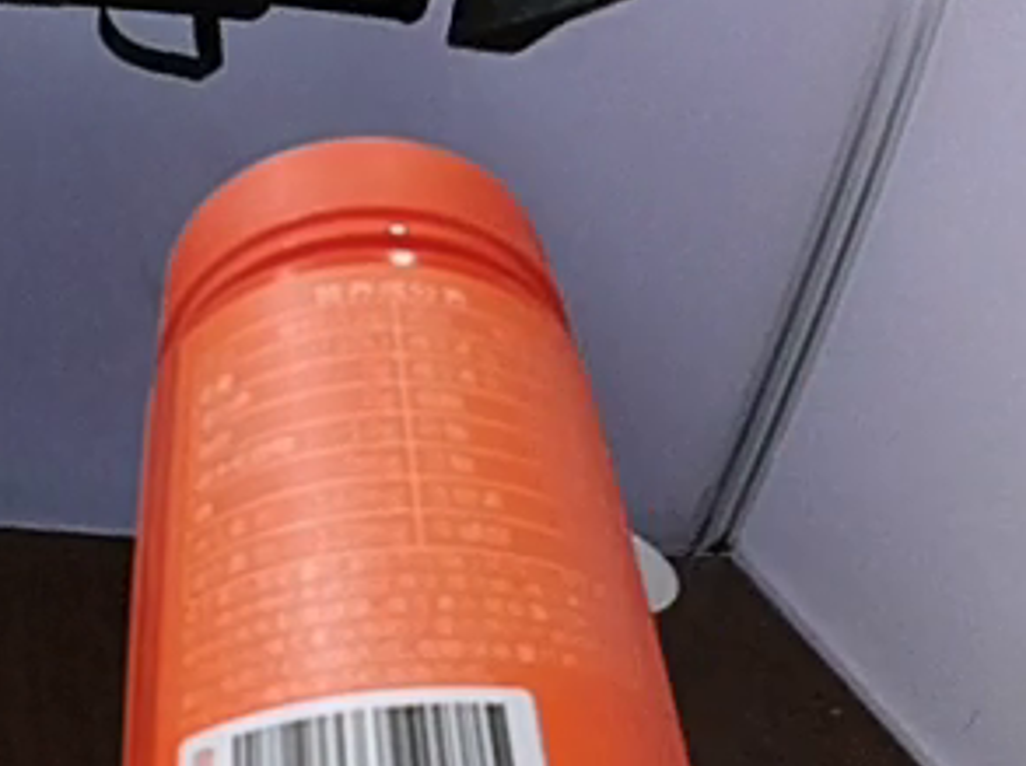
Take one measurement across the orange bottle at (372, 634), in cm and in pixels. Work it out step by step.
Real size ≈ 4.5 cm
Endpoints: (134, 634), (653, 634)
Size in the image = 653 - 134 = 519 px
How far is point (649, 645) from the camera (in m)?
0.10
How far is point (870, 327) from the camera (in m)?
0.90
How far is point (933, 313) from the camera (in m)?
0.84
